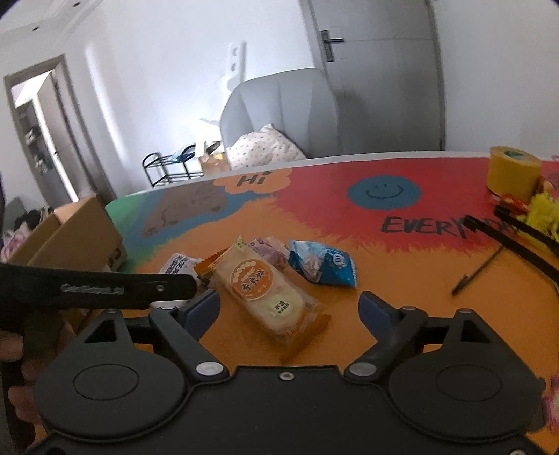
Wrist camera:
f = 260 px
Of the point at 386,131 and the orange-wrapped rice cake packet near 269,297, the camera is farther from the point at 386,131.
From the point at 68,160 to the orange-wrapped rice cake packet near 269,297 it is 3.462m.
Comparing how far the blue packet near 321,262 and the point at 335,76 are from the camera, the nearer is the blue packet near 321,262.
The image puts the point at 285,79 at a depth of 0.897m.
Out of the point at 258,355 and the point at 426,155, closest to the camera is the point at 258,355.
Going straight from the point at 335,76 to the blue packet near 321,262 covers 1.723m.
